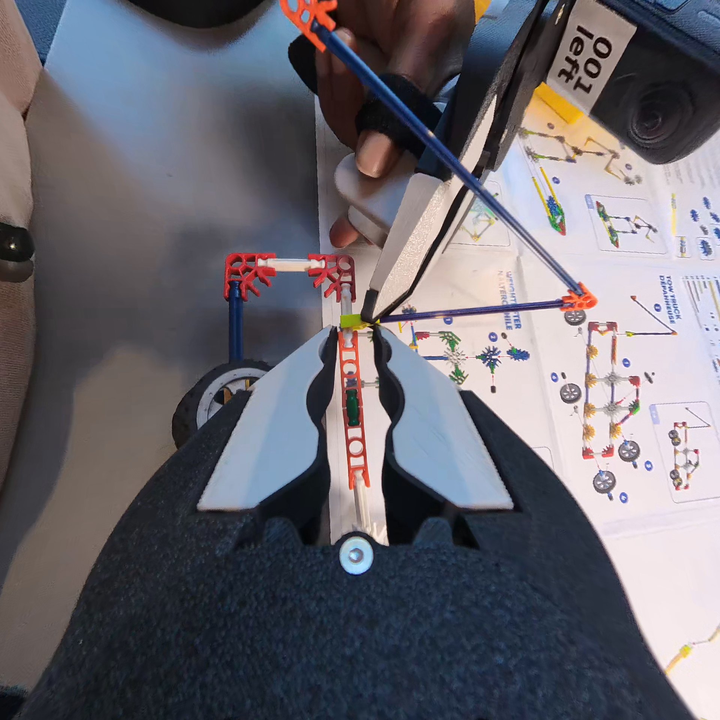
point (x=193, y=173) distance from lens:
0.187 metres
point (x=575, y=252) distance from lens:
0.231 metres
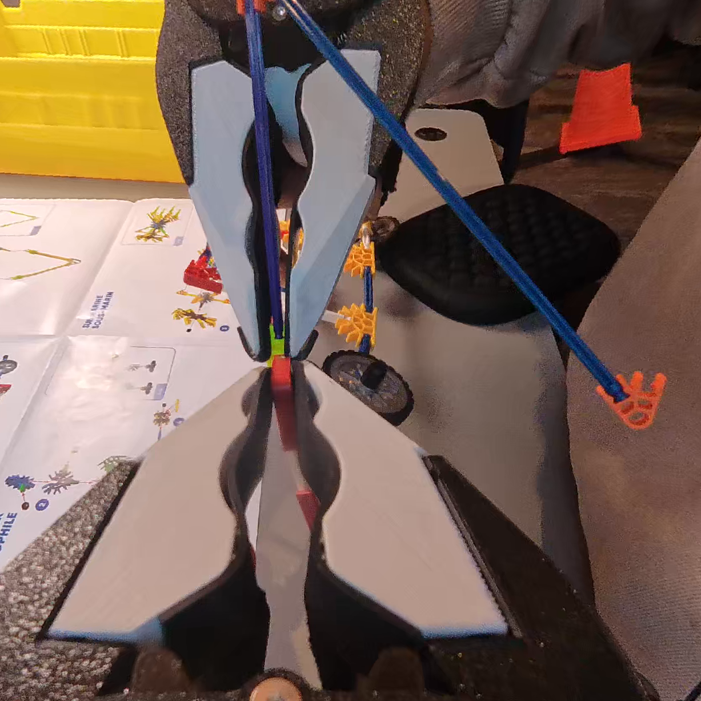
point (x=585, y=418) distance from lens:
0.247 metres
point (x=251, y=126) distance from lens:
0.164 metres
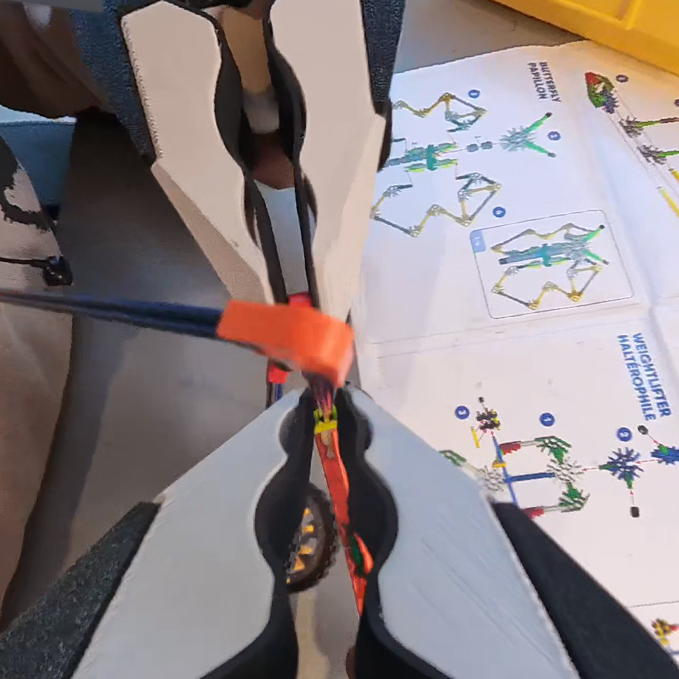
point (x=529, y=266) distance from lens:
0.291 metres
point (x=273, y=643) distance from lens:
0.064 metres
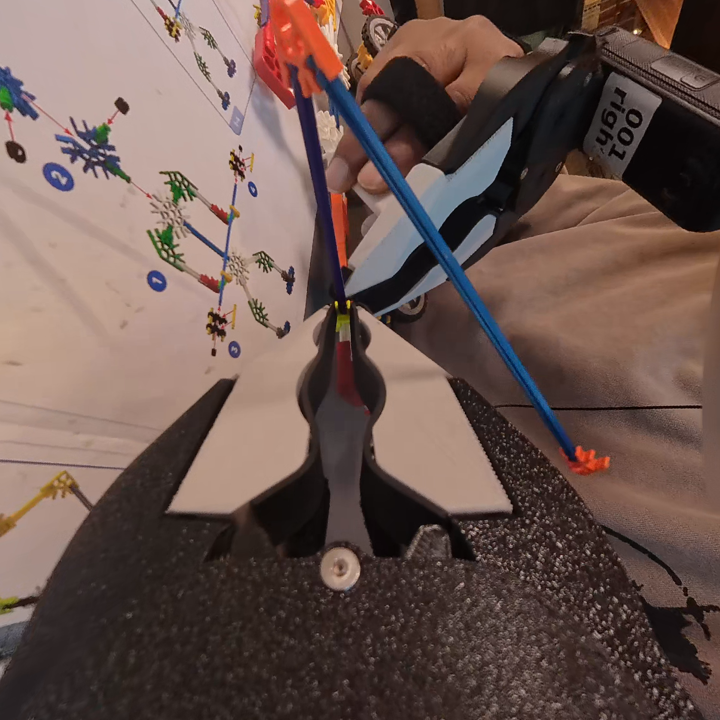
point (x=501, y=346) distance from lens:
0.108 metres
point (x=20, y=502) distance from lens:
0.073 metres
